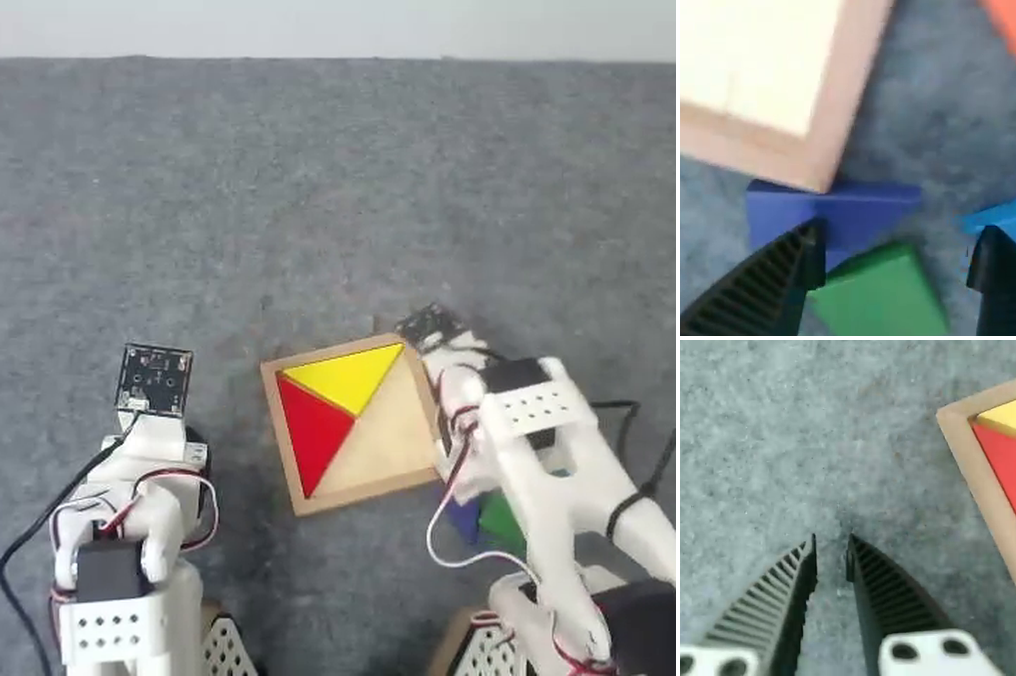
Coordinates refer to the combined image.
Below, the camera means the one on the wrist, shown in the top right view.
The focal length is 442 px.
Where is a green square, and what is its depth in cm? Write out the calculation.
Pixel: (878, 300)
Edges: (830, 330), (928, 281)
Span in pixels = √((928 - 830)² + (330 - 281)²) = 110 px
True span ≈ 3.6 cm
Distance from the camera = focal length × true span / span in pixels = 442 × 3.6 / 110 = 14.5 cm
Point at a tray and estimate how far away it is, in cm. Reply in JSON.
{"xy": [861, 56], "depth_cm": 9.9}
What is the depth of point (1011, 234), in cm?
12.5
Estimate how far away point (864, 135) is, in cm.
12.0
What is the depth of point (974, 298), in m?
0.146
